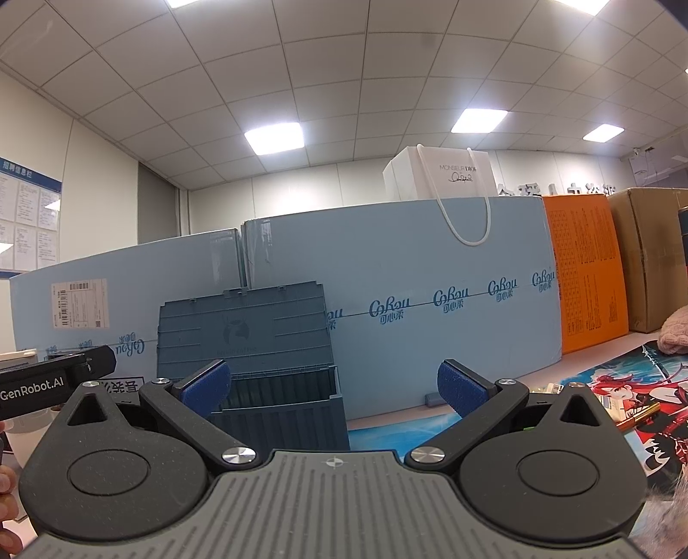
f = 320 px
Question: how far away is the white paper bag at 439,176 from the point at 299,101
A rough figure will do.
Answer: Around 9 feet.

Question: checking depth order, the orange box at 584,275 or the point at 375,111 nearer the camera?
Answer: The orange box at 584,275.

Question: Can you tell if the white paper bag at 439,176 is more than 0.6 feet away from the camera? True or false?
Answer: True.

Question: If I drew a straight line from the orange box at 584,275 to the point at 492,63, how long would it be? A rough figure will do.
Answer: Around 9 feet.

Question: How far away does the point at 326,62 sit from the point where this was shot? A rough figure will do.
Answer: Around 7 feet.

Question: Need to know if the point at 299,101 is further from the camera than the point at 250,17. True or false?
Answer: True.

